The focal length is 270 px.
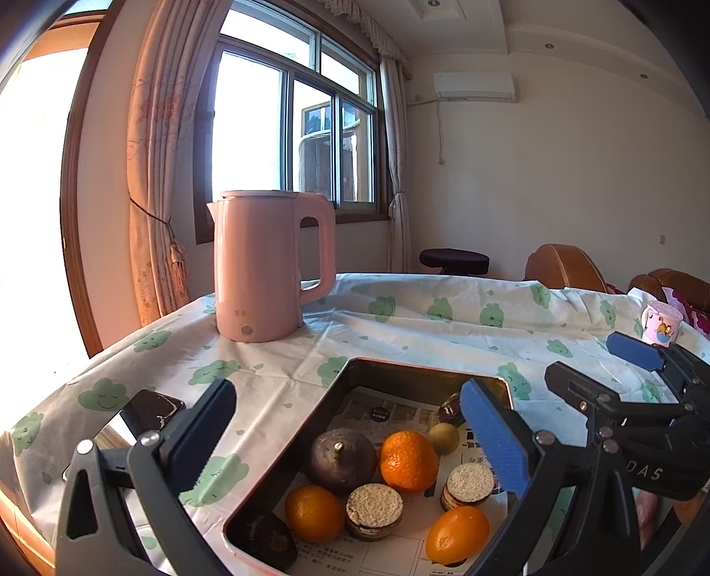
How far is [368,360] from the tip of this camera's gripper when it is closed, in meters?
0.122

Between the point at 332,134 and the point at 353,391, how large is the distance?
6.303 feet

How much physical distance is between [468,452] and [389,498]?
92mm

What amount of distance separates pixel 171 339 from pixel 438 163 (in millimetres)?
2639

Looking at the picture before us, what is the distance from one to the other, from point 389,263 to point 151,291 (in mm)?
2056

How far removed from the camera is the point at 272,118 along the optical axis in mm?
1226

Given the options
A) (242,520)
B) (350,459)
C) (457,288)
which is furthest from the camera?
(457,288)

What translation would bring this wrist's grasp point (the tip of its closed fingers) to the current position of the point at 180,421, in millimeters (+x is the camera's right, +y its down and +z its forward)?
(-53, 3, -62)

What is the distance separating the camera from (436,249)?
230.6 cm

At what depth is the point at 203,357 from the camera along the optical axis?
32.6 centimetres

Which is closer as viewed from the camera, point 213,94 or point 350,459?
point 350,459

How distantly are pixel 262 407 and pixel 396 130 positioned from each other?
2.428 m

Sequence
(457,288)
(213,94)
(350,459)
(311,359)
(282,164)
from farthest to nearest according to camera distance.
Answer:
(282,164) → (213,94) → (457,288) → (311,359) → (350,459)

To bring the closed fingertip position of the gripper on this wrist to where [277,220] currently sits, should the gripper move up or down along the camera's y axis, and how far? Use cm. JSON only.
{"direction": "up", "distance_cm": 14.7}

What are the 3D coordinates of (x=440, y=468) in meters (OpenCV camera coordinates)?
(0.072, 0.127, 0.171)

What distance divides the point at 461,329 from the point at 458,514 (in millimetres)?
315

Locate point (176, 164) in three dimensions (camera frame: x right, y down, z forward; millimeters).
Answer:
(-581, -474, 699)

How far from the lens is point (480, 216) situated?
2.213 meters

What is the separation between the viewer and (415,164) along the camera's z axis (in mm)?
2370

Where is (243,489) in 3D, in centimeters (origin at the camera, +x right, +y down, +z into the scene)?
(-7.5, 13.5, 15.2)

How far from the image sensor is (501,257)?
2.214 metres

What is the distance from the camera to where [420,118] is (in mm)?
2183

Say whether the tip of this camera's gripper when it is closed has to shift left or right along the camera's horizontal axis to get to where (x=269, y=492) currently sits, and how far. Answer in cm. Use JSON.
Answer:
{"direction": "left", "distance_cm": 4.7}

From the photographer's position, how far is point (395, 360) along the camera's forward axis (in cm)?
32.7

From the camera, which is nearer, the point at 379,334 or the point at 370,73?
the point at 379,334

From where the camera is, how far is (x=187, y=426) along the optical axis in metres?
0.068

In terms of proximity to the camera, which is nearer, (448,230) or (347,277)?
(347,277)
